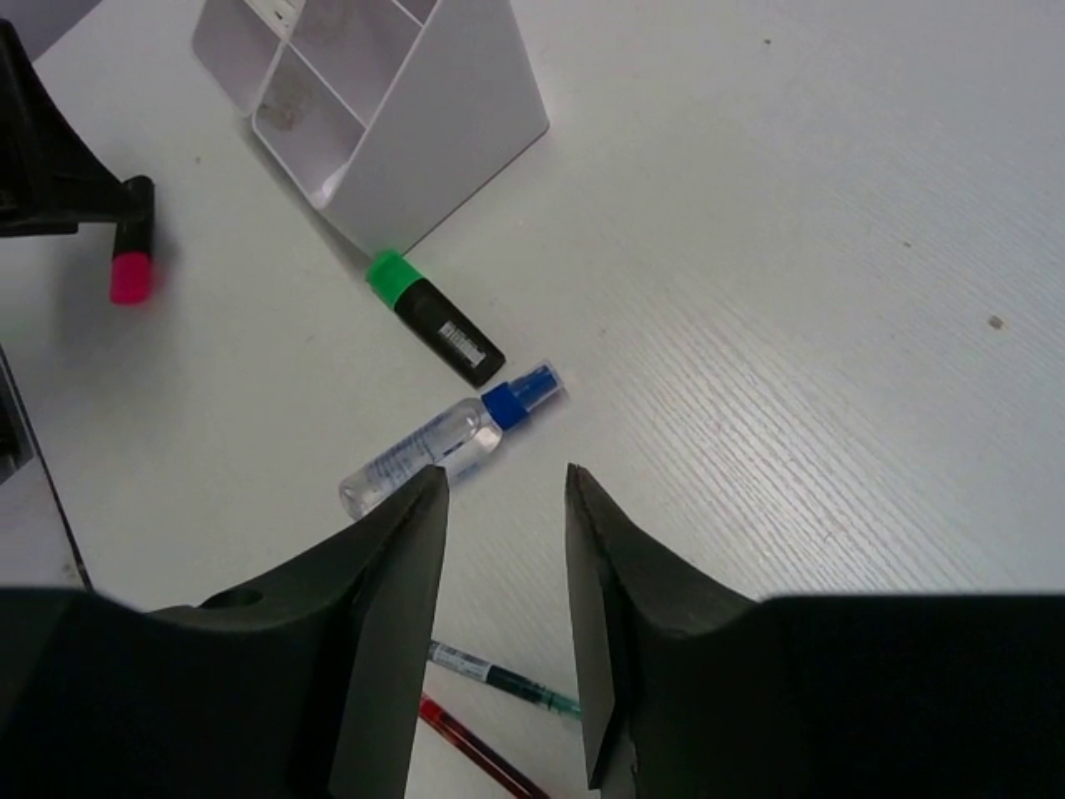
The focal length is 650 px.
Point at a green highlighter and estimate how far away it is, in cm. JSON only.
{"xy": [430, 315], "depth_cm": 37.4}
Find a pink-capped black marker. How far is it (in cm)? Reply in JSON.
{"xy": [130, 265], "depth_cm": 45.8}
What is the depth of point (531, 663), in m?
0.318
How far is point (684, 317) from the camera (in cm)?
34.7
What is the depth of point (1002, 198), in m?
0.318
